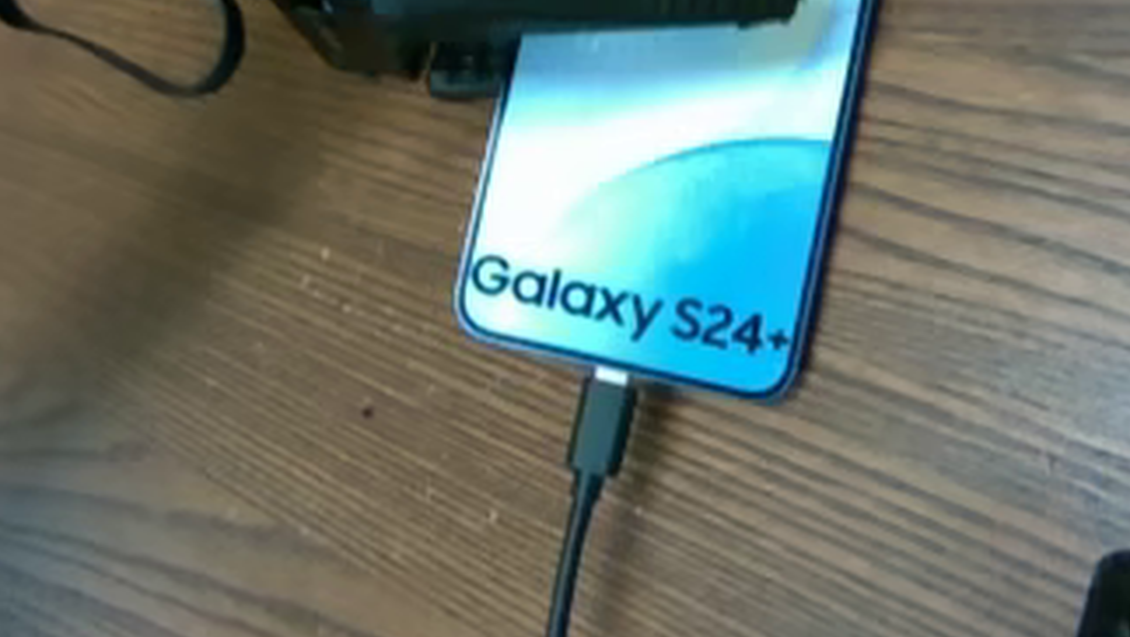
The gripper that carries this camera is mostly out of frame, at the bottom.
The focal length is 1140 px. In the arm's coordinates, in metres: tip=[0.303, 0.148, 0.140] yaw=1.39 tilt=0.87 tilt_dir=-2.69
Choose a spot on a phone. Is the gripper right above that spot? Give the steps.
Phone: pixel (662, 176)
Where the gripper would land: (992, 530)
Error right in the image ≈ -0.065 m
Error up in the image ≈ 0.077 m
Image right, in the arm's axes = (cos(yaw), sin(yaw)) = (cos(1.39), sin(1.39)) = (0.180, 0.984)
Image up, in the arm's axes = (-sin(yaw), cos(yaw)) = (-0.984, 0.180)
Move = error right × image right + error up × image up = -0.065 × (0.180, 0.984) + 0.077 × (-0.984, 0.180) = (-0.087, -0.050) m
New position = tip + move = (0.303, 0.148) + (-0.087, -0.050) = (0.216, 0.098) m
Distance to move = √((-0.087)² + (-0.050)²) = 0.100 m
Lined up (within 0.02 m)? 0.100 ≥ 0.02, so no
